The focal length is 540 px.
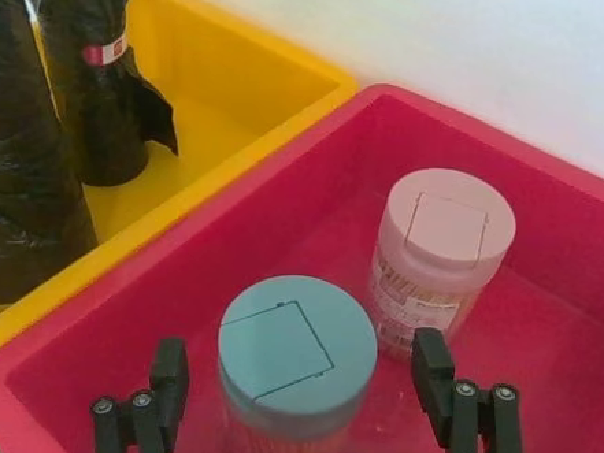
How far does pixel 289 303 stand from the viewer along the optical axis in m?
0.174

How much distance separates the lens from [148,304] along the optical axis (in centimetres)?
20.5

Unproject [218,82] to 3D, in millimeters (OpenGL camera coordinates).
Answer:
(-55, 95, -355)

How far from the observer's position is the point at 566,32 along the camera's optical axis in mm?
237

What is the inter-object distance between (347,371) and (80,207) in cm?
15.6

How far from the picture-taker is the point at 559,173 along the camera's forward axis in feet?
0.835

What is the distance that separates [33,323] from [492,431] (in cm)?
14.6

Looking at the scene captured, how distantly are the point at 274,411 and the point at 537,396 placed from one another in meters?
0.149

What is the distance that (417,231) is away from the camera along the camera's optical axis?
20.2cm

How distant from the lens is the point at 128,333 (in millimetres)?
204

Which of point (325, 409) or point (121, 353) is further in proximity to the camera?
point (121, 353)

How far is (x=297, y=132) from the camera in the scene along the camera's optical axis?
0.848 feet

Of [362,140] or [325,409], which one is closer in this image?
[325,409]

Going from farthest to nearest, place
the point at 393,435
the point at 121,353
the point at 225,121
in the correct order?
1. the point at 225,121
2. the point at 393,435
3. the point at 121,353

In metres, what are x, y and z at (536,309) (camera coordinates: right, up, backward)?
(0.118, -0.042, -0.276)

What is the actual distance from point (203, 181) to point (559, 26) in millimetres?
169

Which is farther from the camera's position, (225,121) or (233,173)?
(225,121)

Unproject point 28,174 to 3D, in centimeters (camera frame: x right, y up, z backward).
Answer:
(-11.2, 2.1, -21.5)

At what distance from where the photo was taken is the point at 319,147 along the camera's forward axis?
0.844 feet

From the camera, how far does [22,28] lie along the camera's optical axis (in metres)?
0.187

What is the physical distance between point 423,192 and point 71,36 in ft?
0.567

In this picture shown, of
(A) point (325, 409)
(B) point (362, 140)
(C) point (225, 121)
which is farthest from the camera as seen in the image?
(C) point (225, 121)
